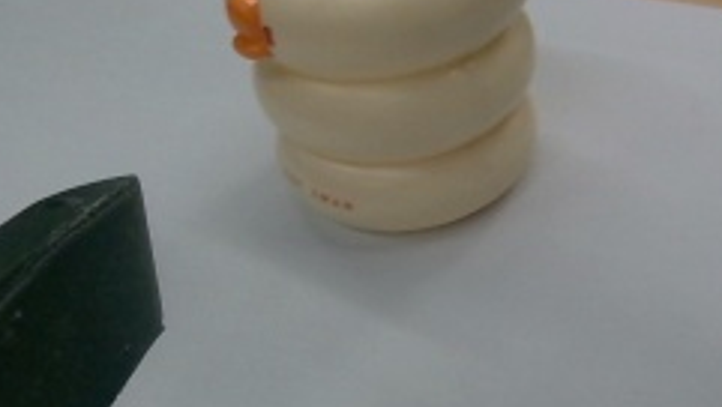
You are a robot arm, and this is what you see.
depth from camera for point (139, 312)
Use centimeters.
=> Roughly 8.8 centimeters
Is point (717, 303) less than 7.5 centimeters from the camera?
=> No
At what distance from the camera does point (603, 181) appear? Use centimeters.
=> Roughly 24.1 centimeters
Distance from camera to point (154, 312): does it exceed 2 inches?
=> Yes
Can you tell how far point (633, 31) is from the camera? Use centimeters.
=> Roughly 32.4 centimeters
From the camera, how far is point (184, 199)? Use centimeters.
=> Roughly 27.9 centimeters
